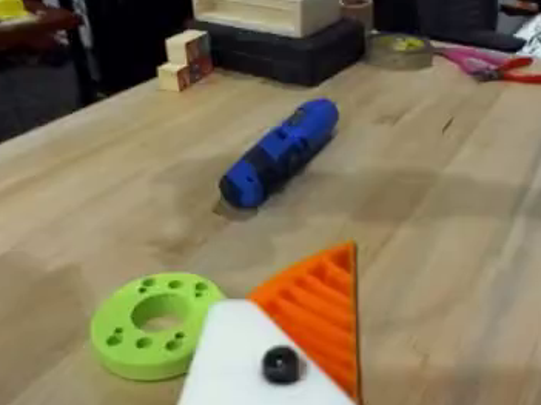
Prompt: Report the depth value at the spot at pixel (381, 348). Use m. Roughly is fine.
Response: Maybe 0.37m.

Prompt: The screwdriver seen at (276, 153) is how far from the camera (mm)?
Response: Roughly 549mm from the viewpoint.

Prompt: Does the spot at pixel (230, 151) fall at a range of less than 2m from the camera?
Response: Yes.

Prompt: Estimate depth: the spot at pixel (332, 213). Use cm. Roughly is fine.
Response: Somewhere near 52cm.

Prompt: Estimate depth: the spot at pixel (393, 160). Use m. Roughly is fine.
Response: I'd say 0.60m.

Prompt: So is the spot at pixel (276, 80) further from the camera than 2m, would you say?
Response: No.

